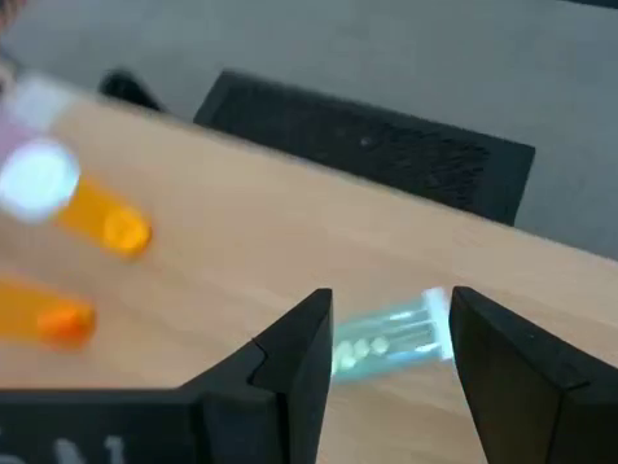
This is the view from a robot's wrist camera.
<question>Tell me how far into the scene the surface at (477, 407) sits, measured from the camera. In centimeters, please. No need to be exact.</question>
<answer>Roughly 8 centimeters.</answer>
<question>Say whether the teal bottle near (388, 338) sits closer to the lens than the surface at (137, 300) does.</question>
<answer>yes</answer>
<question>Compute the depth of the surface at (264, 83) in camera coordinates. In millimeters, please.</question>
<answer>It's 798 millimeters away.</answer>
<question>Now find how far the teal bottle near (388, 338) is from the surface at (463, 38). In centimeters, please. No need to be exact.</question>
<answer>roughly 152 centimeters</answer>
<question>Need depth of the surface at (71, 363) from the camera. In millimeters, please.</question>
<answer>202 millimeters.</answer>
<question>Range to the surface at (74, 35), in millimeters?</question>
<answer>About 1845 millimeters from the camera.</answer>
